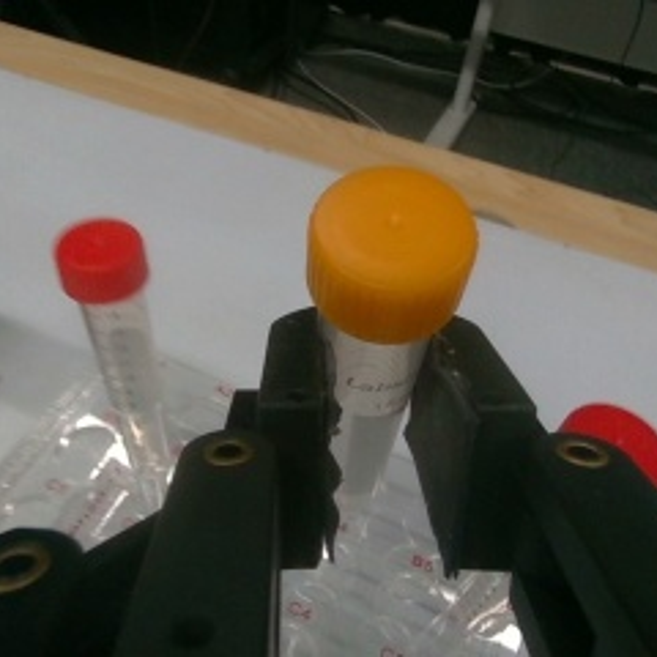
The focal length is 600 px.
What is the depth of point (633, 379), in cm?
29.1
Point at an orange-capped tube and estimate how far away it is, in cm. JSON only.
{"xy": [390, 225], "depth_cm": 6.0}
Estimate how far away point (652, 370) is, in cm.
29.5
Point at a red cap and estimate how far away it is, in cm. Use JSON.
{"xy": [99, 255], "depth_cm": 13.8}
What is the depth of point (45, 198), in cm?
35.0
